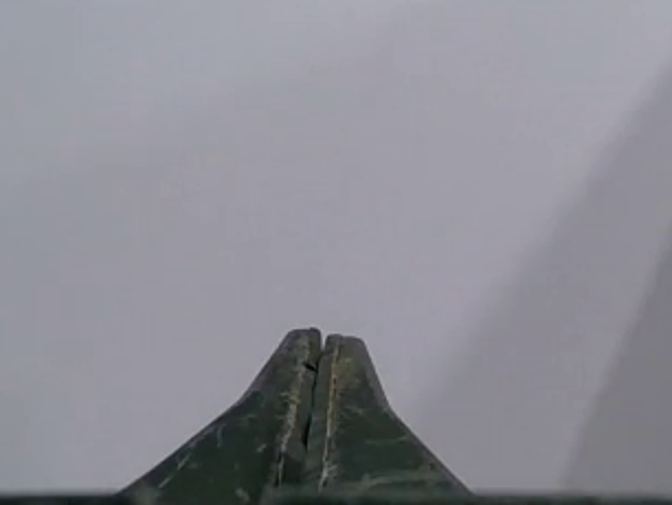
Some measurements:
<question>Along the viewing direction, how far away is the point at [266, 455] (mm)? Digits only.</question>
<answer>92</answer>
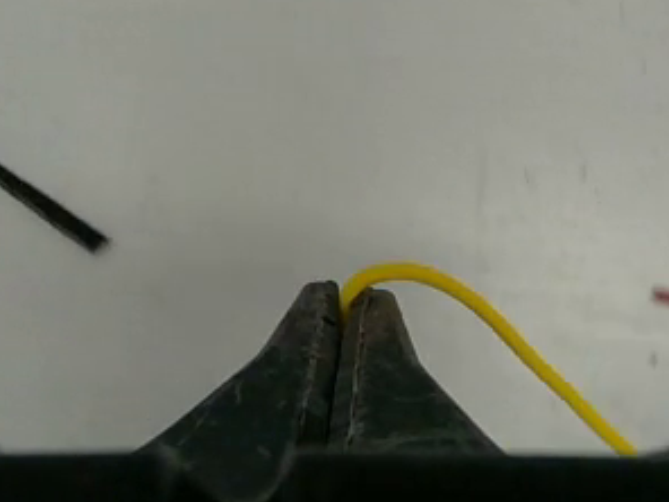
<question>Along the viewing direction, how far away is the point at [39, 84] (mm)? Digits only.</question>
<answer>309</answer>
